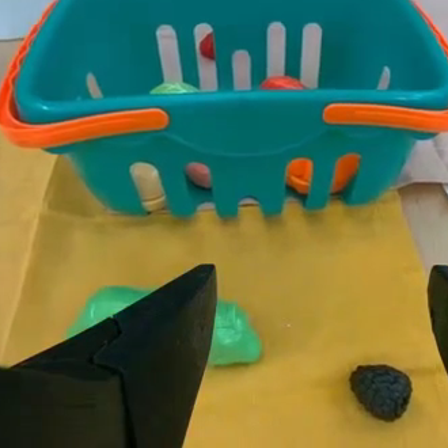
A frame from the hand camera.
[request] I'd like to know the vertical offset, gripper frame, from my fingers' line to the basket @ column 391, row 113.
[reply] up by 2.9 cm
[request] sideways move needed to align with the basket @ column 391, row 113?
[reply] right by 3.5 cm
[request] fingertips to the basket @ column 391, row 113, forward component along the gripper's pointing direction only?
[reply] 9.6 cm
